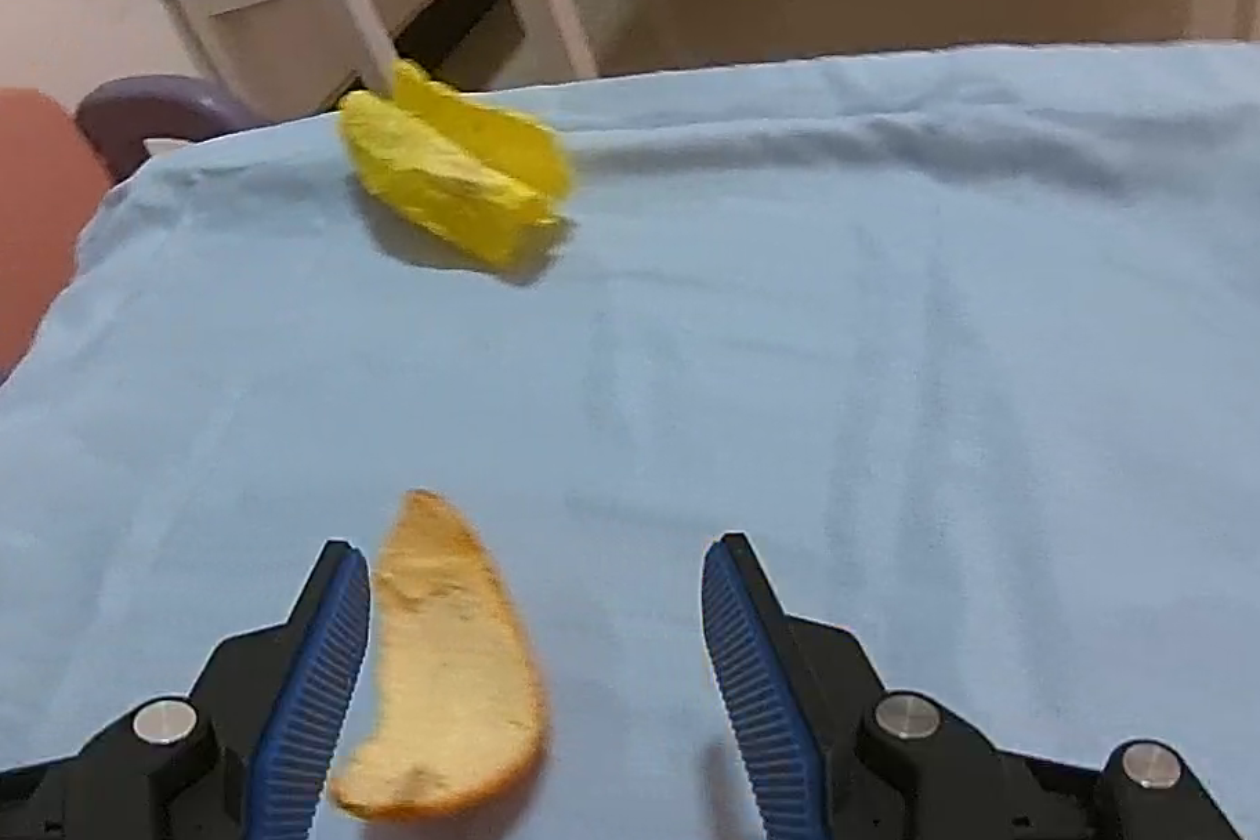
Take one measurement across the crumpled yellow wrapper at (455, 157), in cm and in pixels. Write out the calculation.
Physical span ~ 4.7 cm
Edges: (419, 233), (483, 103)
Span in pixels = sqrt((483 - 419)**2 + (233 - 103)**2) = 145 px
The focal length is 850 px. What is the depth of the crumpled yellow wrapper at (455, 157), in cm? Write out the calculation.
Depth = focal length * physical span / span in pixels = 850 * 4.7 / 145 = 27.6 cm
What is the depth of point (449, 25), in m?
1.568
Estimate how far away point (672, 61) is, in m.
1.294
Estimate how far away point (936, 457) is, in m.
0.173
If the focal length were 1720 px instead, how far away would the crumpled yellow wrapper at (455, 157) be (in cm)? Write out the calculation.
Depth = focal length * physical span / span in pixels = 1720 * 4.7 / 145 = 55.8 cm
